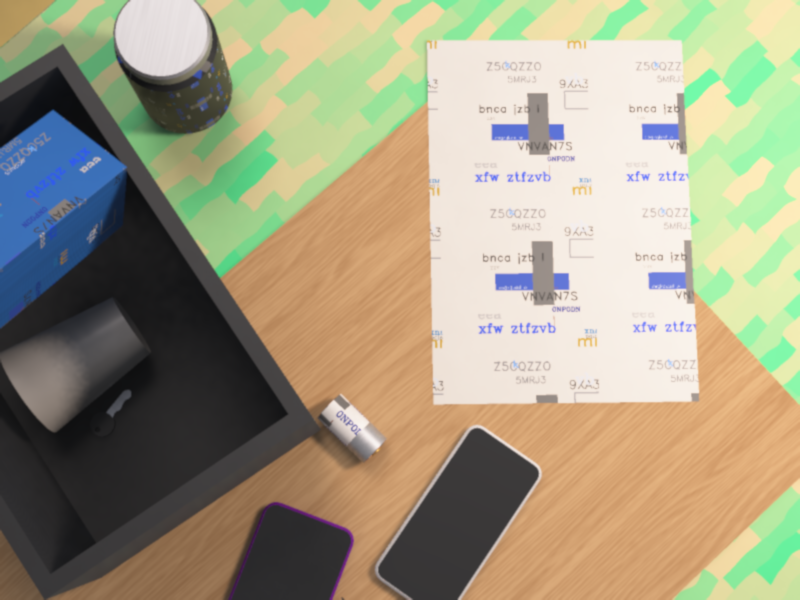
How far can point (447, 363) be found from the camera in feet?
3.136

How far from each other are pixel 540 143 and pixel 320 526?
13.83 inches

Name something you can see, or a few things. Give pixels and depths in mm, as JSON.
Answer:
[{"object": "jar", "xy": [173, 62], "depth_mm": 849}, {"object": "phone", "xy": [459, 519], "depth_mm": 931}]

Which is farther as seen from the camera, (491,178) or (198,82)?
(491,178)

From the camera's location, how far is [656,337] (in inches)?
37.98

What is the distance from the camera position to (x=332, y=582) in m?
0.920

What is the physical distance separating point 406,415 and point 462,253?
0.136 metres

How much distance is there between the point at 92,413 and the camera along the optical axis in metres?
0.938

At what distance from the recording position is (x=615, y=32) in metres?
1.003

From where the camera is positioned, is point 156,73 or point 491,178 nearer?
point 156,73

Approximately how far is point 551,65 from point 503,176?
0.335ft

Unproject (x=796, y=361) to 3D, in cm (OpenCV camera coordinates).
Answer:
(31.6, 4.9, 96.8)

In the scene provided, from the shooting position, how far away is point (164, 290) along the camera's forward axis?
954 millimetres

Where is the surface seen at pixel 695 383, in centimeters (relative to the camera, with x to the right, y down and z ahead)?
(23.4, 6.6, 96.0)

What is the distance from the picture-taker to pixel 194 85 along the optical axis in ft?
2.861

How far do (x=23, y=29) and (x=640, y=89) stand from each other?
504 millimetres

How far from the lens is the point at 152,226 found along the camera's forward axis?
0.961m

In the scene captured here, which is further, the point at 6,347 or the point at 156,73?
the point at 6,347
